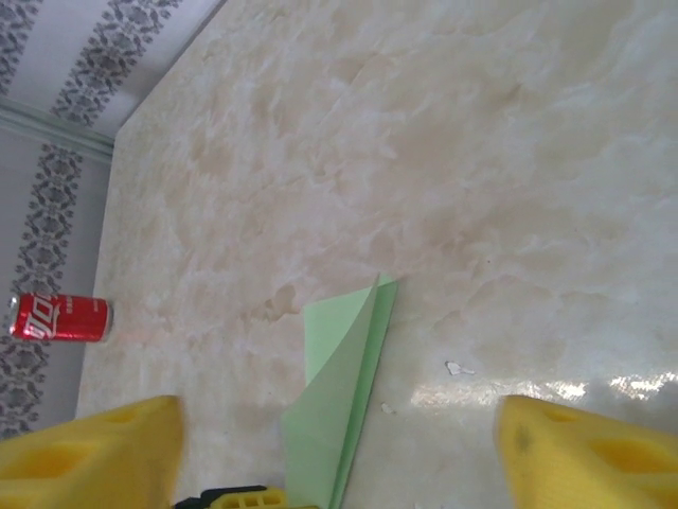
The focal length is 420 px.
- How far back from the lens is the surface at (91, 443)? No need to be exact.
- 7 centimetres
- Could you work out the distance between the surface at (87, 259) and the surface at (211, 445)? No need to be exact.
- 57 centimetres
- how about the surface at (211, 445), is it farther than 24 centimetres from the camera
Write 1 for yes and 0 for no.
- 1
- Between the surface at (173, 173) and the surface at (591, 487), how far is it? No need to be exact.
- 58 centimetres
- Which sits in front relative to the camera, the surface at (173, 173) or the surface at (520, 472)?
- the surface at (520, 472)
